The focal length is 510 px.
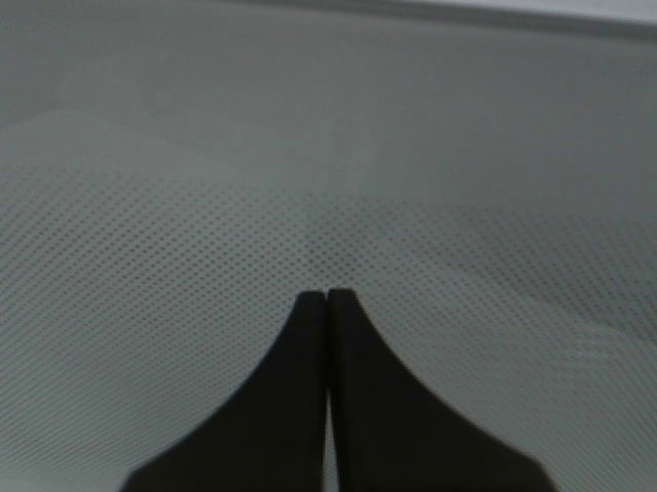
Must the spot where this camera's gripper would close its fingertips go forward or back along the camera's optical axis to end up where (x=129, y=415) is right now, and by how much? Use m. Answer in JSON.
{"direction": "forward", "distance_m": 0.105}

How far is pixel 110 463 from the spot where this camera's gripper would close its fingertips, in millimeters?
179

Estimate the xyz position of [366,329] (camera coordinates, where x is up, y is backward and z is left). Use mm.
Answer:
(-20, -96, -8)

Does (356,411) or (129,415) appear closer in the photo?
(356,411)

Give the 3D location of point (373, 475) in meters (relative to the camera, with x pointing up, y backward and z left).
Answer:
(-0.027, -0.054, -0.005)

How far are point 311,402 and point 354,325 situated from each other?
27 mm

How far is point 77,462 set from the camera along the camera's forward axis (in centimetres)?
23.8

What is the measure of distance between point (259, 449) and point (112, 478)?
0.23m

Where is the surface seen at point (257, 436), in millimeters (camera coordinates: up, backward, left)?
(-27, -65, 9)

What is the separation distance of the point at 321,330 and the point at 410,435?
3.6 centimetres

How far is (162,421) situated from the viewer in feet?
0.76

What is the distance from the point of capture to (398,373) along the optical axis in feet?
0.27

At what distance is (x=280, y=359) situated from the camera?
8.7 cm

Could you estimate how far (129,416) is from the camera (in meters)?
0.23

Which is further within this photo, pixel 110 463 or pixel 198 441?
pixel 110 463

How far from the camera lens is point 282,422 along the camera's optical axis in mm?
68

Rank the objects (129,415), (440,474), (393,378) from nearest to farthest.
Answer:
(440,474) < (393,378) < (129,415)

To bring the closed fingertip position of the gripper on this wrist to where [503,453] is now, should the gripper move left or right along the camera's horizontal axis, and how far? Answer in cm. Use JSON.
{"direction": "right", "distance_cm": 2.1}

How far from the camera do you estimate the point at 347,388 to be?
0.08 m

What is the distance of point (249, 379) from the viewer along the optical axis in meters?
0.08

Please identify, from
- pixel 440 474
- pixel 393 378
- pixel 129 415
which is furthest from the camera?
pixel 129 415

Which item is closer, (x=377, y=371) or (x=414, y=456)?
(x=414, y=456)

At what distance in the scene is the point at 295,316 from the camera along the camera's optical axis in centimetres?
10.4

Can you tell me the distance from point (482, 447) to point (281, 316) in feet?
0.47

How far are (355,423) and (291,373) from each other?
0.02 metres

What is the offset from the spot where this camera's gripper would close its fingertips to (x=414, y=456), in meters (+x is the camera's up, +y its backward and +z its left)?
(0.005, 0.062, -0.010)
